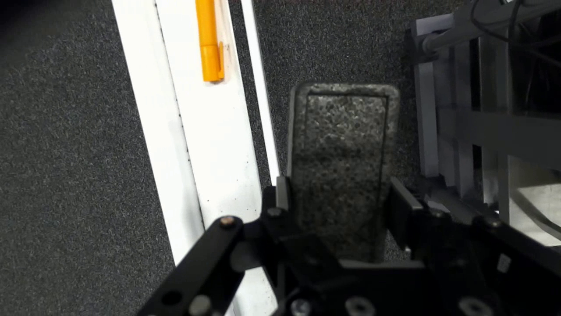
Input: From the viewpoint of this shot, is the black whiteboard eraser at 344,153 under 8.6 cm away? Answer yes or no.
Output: no
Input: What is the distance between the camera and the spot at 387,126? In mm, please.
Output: Estimated at 148 mm.
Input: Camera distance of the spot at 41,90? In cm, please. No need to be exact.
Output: 113 cm.
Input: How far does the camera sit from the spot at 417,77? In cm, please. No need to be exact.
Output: Looks like 91 cm.
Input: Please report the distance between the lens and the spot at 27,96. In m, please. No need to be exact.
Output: Around 1.14 m.
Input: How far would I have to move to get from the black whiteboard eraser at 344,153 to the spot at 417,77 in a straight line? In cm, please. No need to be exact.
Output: I get 89 cm.
